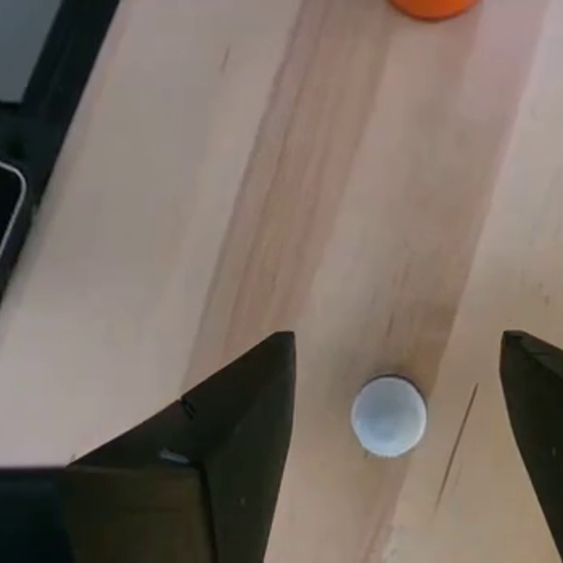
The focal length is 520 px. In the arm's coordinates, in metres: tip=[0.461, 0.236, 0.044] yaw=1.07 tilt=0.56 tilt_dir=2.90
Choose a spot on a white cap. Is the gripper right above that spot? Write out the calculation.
White cap: at (388, 417)
Spot straight below the gripper: (420, 363)
Gap right in the image ≈ -0.006 m
Gap up in the image ≈ -0.012 m
Image right, in the arm's axes = (cos(yaw), sin(yaw)) = (cos(1.07), sin(1.07)) = (0.480, 0.877)
Image up, in the arm's axes = (-sin(yaw), cos(yaw)) = (-0.877, 0.480)
Move = gap right · image right + gap up · image up = -0.006 · (0.480, 0.877) + (-0.012) · (-0.877, 0.480) = (0.008, -0.011) m
Goal = tip + move = (0.461, 0.236) + (0.008, -0.011) = (0.469, 0.225) m
Length of the move = √(0.008² + (-0.011)²) = 0.014 m
Lined up (within 0.02 m)? 0.014 < 0.02, so yes
